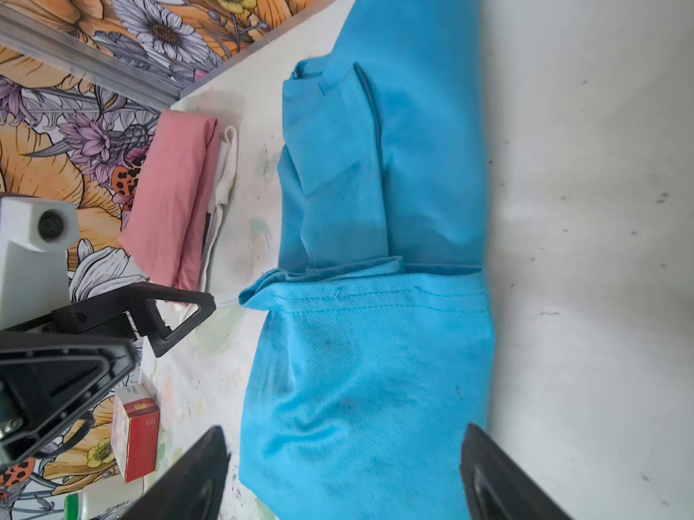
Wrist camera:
Can you tell how far the folded salmon-pink t-shirt at column 168, row 203 is from the camera?
Options: 192 millimeters | 386 millimeters
Answer: 386 millimeters
Can you tell how far pixel column 528, row 318 is from the camera?
Options: 146 millimeters | 411 millimeters | 245 millimeters | 87 millimeters
Answer: 146 millimeters
Can you tell how far pixel column 438, row 50 is from the camera?
Options: 168 millimeters | 102 millimeters
Answer: 168 millimeters
Can you tell how far pixel column 20, row 28 is from the camera?
Options: 1659 millimeters | 454 millimeters | 3169 millimeters | 868 millimeters
Answer: 454 millimeters
Can you tell how far pixel column 474, row 245 is from the camera?
Options: 159 millimeters | 346 millimeters | 73 millimeters
Answer: 159 millimeters
Can you tell how far pixel column 639, row 415 is from the camera?
Options: 116 millimeters | 240 millimeters | 497 millimeters
Answer: 116 millimeters
Give me the range from the camera to pixel column 0, row 165.
Options: 659 millimeters | 334 millimeters | 469 millimeters | 926 millimeters
Answer: 469 millimeters
